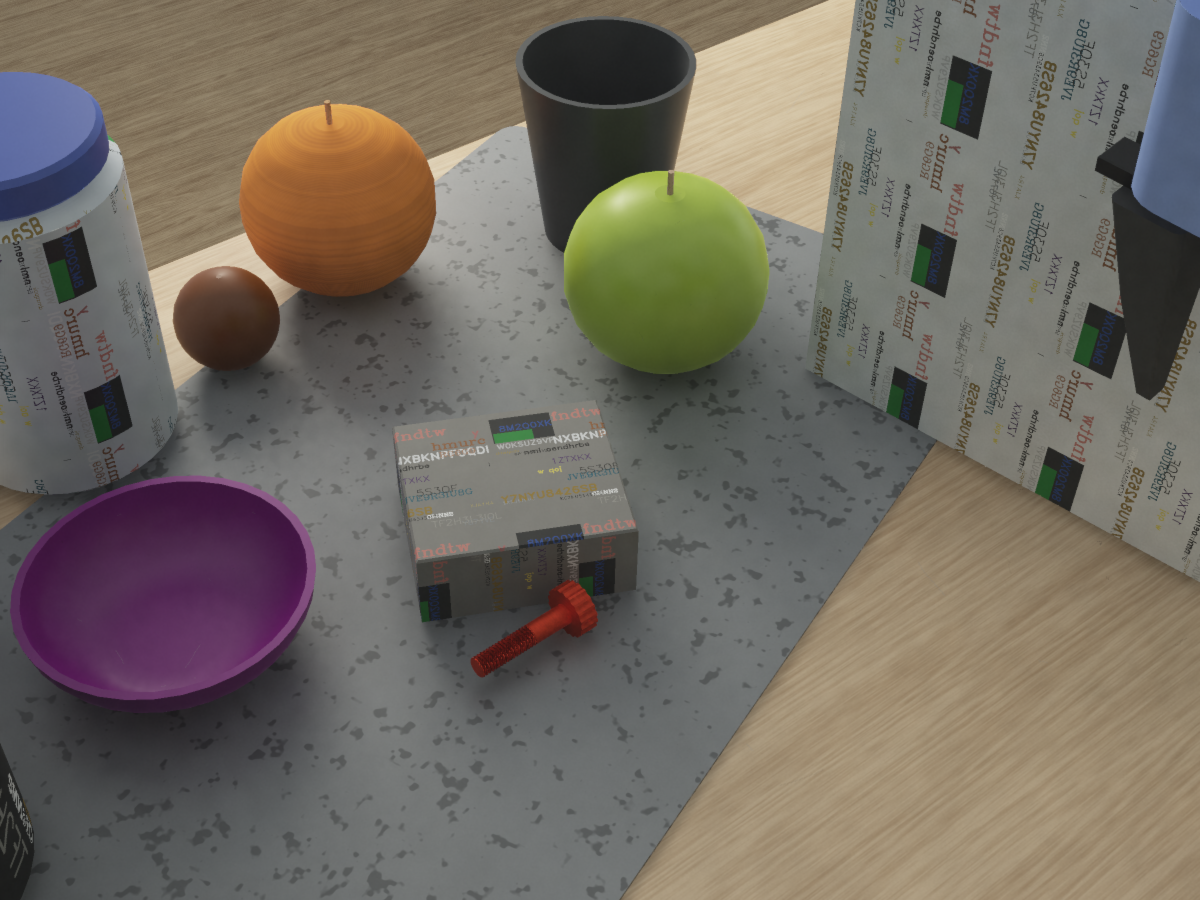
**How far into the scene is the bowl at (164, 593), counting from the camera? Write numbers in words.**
Fifty-seven centimetres.

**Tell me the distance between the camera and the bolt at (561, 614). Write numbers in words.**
Fifty-five centimetres.

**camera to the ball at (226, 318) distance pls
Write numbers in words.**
Sixty-three centimetres.

